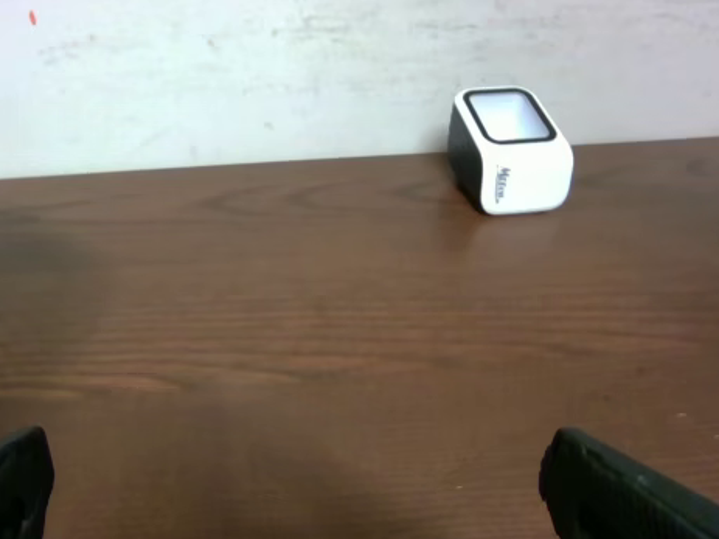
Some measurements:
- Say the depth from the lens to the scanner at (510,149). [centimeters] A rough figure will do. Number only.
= 45
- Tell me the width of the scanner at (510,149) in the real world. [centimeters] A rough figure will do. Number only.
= 12
